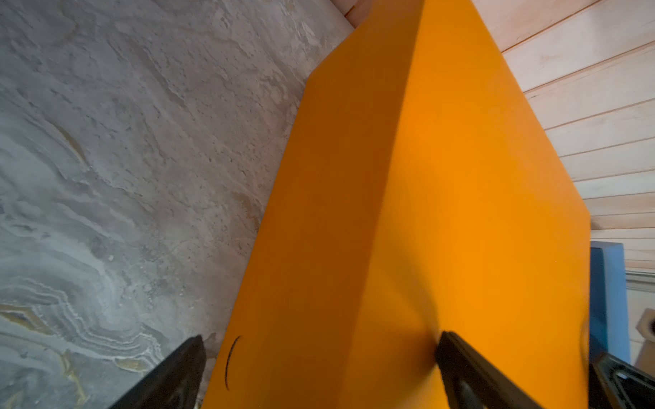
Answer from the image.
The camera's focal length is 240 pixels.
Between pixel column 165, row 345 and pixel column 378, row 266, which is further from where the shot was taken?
pixel column 165, row 345

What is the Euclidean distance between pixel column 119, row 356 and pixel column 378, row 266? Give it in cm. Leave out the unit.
15.0

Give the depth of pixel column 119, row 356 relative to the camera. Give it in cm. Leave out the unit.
12.8

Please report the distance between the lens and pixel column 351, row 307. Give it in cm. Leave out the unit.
7.3

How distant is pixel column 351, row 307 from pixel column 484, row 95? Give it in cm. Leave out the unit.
12.4

